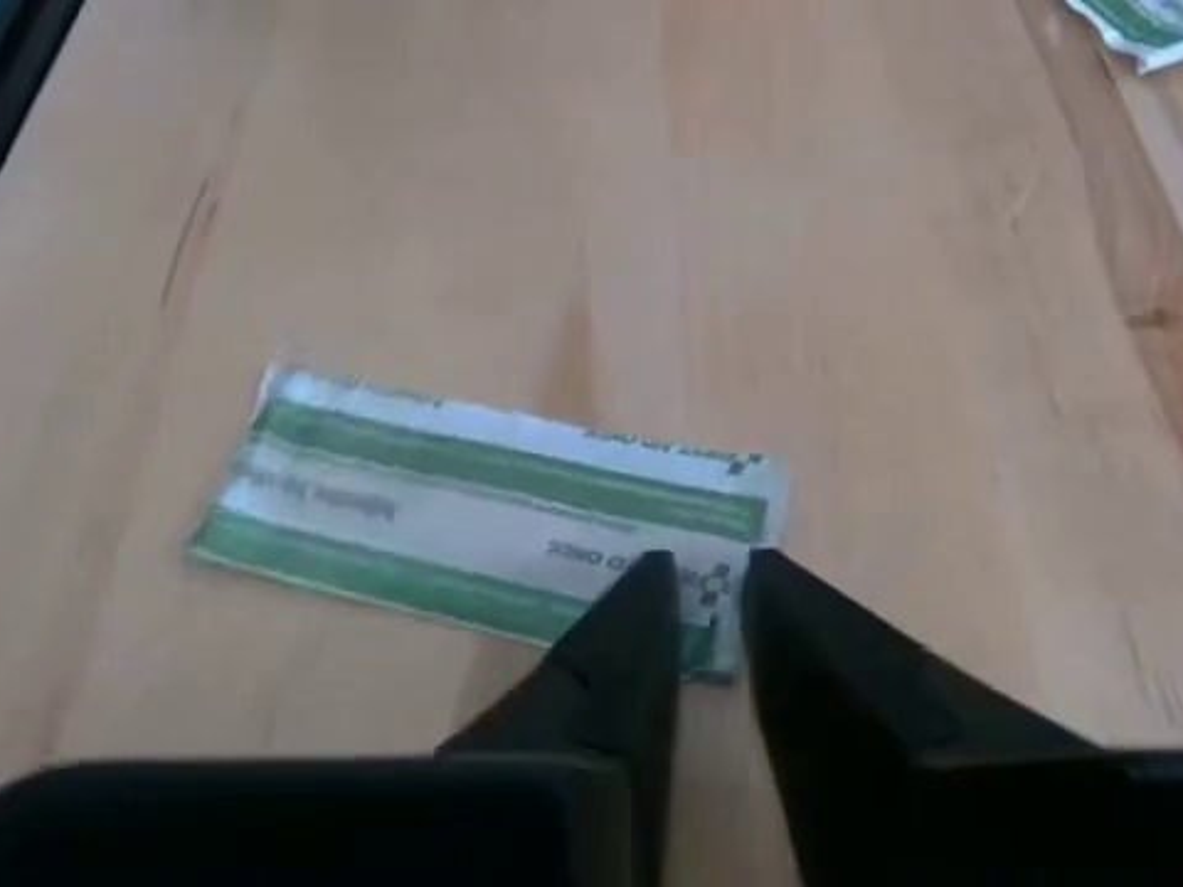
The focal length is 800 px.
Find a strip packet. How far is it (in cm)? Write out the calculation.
Position in the image: (489, 516)
Opposite edges: (238, 456), (743, 571)
Apparent span = sqrt((743 - 238)^2 + (571 - 456)^2) = 518 px
Real span: about 5.4 cm
Distance = focal length * real span / apparent span = 800 * 5.4 / 518 = 8.3 cm
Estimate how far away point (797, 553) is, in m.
0.081
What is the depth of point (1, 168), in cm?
10.8
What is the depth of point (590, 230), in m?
0.096
